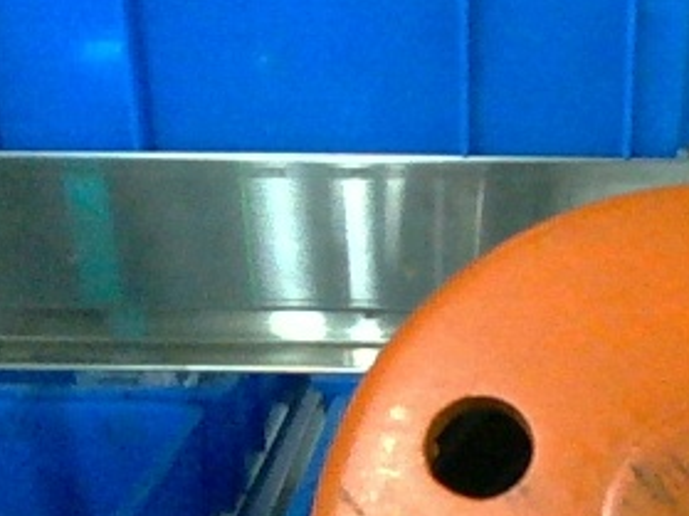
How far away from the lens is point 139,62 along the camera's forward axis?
0.419 m

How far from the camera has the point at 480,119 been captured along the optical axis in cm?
40.1

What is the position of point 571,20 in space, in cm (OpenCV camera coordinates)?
(8.8, -9.2, 38.1)

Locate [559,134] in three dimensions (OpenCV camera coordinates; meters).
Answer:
(0.087, -0.050, 0.397)

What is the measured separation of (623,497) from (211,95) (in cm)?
36.3

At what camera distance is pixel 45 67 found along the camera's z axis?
42.7 cm

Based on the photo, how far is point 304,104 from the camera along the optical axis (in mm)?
413

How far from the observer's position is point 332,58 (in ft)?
1.324

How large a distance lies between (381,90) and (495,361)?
331 millimetres

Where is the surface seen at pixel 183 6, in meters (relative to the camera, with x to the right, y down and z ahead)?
(-0.060, -0.097, 0.408)

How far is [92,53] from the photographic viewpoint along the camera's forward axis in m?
0.421

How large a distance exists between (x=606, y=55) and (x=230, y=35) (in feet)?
0.481

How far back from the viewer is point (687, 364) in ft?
0.253

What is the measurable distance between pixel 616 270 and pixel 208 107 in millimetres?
351

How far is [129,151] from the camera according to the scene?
433mm

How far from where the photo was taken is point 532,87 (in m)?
0.393

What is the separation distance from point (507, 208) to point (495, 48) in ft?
0.205
